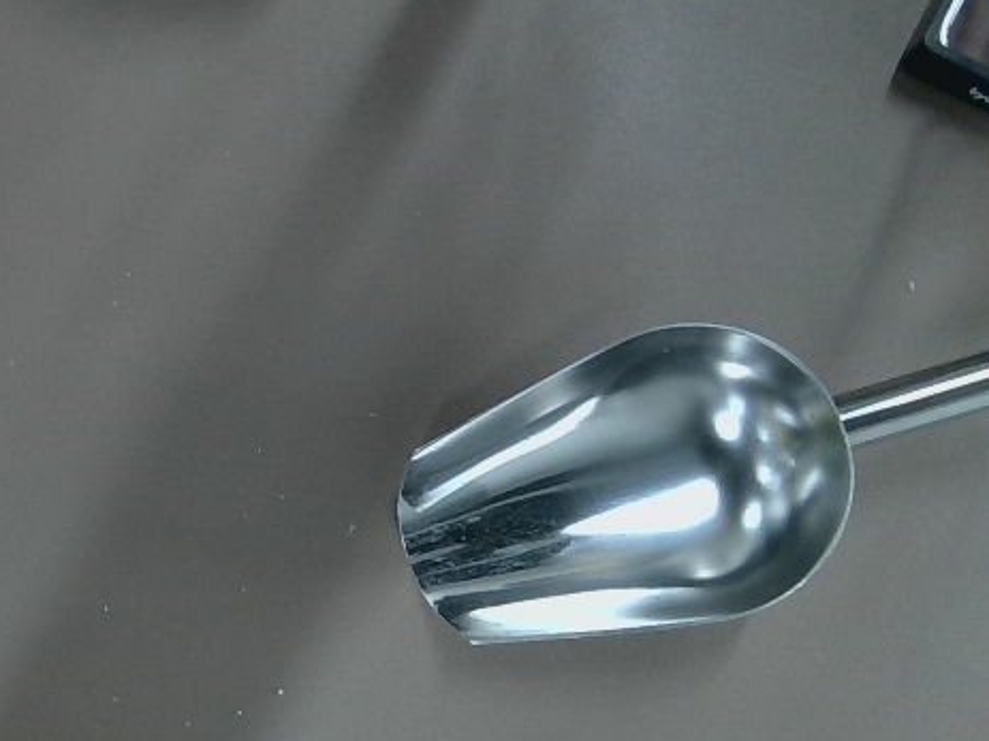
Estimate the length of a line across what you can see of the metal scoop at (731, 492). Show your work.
Real size ≈ 9.3 cm
Endpoints: (715, 328), (744, 612)
Size in the image = √((744 - 715)² + (612 - 328)²) = 285 px
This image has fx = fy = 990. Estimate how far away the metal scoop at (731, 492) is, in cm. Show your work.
Distance from the camera = focal length · real size / size in the image = 990 · 9.3 / 285 = 32.3 cm
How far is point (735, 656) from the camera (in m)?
0.352
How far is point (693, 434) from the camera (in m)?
0.332
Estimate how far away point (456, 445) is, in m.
0.339
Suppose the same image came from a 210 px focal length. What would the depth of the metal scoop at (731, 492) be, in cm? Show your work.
Distance from the camera = focal length · real size / size in the image = 210 · 9.3 / 285 = 6.9 cm
